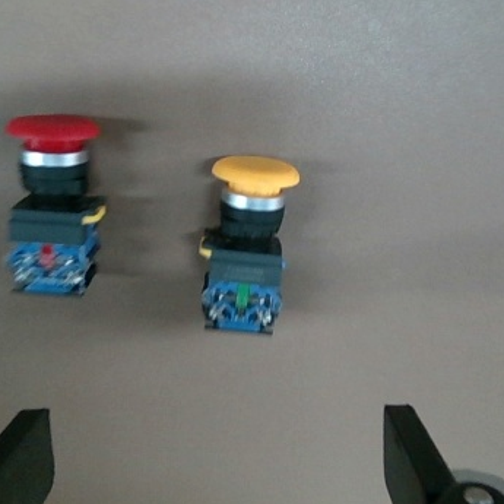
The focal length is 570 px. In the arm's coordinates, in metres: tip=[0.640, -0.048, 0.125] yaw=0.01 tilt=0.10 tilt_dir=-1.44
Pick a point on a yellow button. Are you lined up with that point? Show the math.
Yellow button: at (253, 176)
Where the gripper would land: (226, 295)
Error right in the image ≈ 0.014 m
Error up in the image ≈ 0.055 m
Image right, in the arm's axes = (cos(yaw), sin(yaw)) = (cos(0.01), sin(0.01)) = (1.000, 0.010)
Image up, in the arm's axes = (-sin(yaw), cos(yaw)) = (-0.010, 1.000)
Move = error right × image right + error up × image up = 0.014 × (1.000, 0.010) + 0.055 × (-0.010, 1.000) = (0.013, 0.055) m
Goal = tip + move = (0.640, -0.048) + (0.013, 0.055) = (0.653, 0.007) m
Length of the move = √(0.013² + 0.055²) = 0.057 m
Lined up (within 0.02 m)? 0.057 ≥ 0.02, so no
